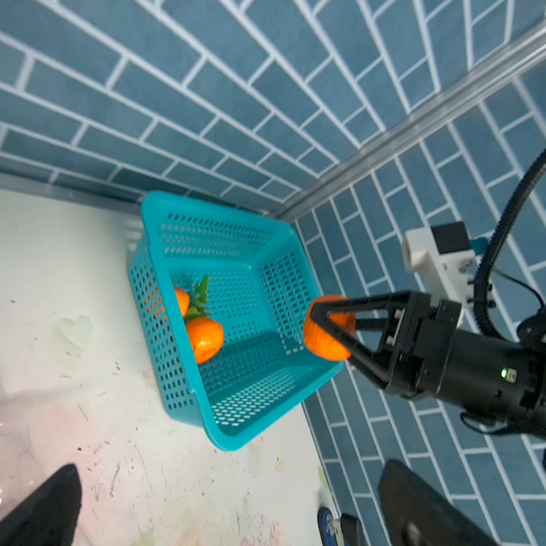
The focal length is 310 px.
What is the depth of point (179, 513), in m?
0.343
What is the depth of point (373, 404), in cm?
57.9
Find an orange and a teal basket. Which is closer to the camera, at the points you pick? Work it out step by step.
Orange: at (202, 328), depth ≈ 38.1 cm
Teal basket: at (230, 395), depth ≈ 44.5 cm
Depths: 38.1 < 44.5
Closer to the camera: orange
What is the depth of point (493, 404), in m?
0.196
